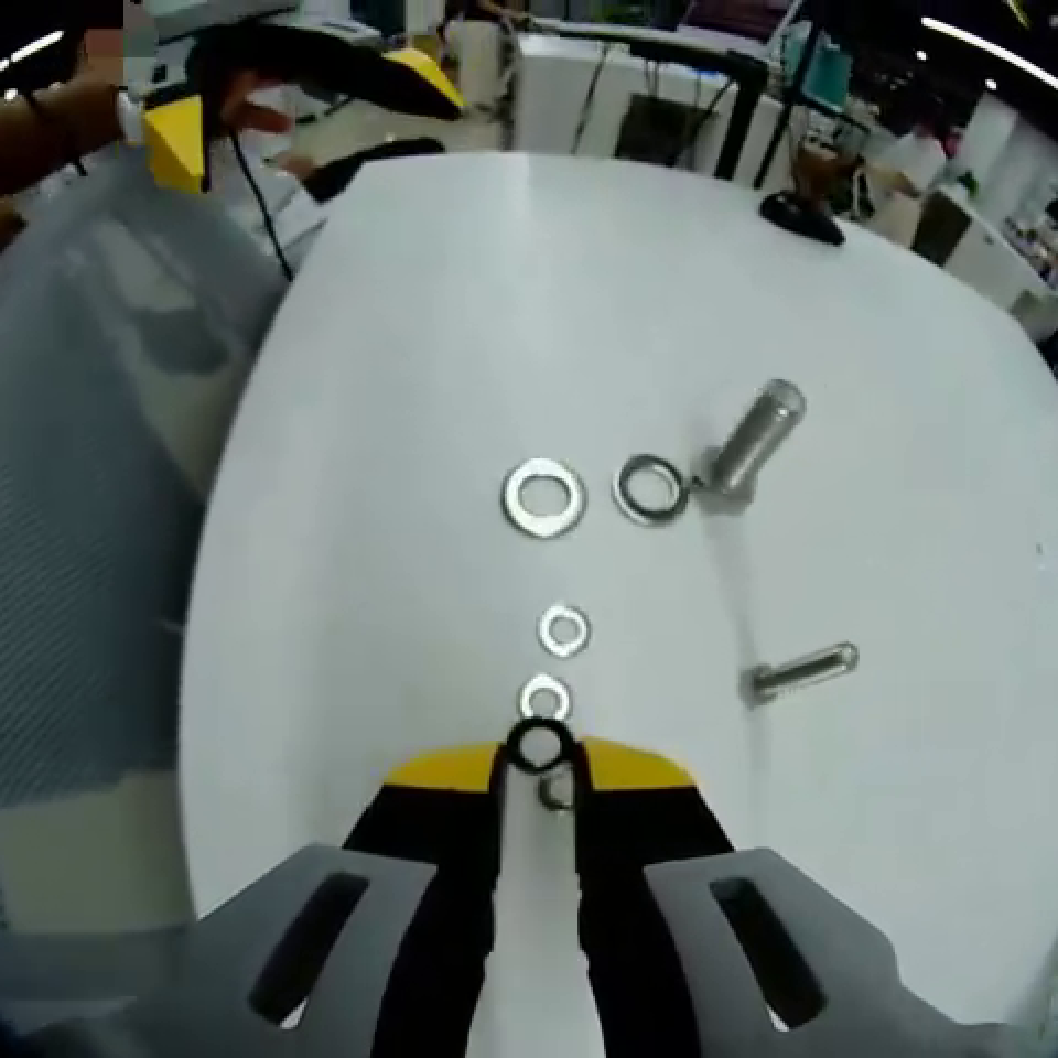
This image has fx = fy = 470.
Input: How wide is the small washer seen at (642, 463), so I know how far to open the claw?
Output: 33 mm
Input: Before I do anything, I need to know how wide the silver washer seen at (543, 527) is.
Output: 34 mm
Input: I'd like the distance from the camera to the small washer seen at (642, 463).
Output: 206 mm
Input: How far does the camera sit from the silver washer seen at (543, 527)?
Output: 189 mm
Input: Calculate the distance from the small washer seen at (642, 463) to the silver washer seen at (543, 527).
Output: 57 mm
